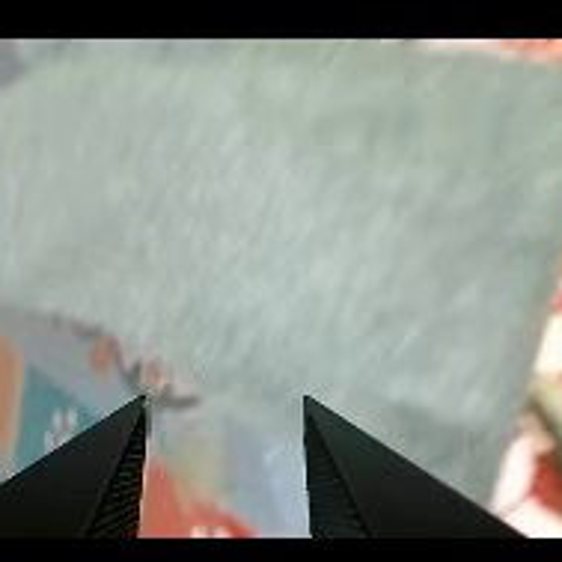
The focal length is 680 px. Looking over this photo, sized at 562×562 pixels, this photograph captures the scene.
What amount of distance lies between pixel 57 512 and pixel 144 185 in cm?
29.6

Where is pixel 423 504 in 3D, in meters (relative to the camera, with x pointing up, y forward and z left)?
(-0.046, 0.142, -0.030)

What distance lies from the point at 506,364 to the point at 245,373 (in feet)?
0.441

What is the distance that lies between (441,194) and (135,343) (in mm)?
214

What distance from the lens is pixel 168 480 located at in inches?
15.16

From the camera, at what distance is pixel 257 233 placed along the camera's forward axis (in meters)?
0.334

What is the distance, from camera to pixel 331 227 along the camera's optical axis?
0.302m

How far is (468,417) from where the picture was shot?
259mm

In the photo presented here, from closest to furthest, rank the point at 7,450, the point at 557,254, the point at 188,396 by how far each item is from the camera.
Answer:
the point at 557,254
the point at 188,396
the point at 7,450

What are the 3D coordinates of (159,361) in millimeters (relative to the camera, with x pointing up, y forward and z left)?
(-46, 389, 71)

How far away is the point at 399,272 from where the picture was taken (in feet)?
0.915

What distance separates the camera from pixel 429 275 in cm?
27.0

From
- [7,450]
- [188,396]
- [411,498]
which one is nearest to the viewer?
[411,498]

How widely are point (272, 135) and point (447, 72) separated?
9.0cm

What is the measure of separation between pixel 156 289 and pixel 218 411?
3.28 inches

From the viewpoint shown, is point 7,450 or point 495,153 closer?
point 495,153

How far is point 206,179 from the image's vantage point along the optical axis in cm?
35.9

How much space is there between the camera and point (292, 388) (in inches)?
12.54

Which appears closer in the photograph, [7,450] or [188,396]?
[188,396]

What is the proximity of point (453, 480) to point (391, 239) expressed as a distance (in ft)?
0.319

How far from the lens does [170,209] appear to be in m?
0.380

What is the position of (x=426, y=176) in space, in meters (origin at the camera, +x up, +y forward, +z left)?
(0.040, 0.270, -0.055)

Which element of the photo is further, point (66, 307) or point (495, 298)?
point (66, 307)
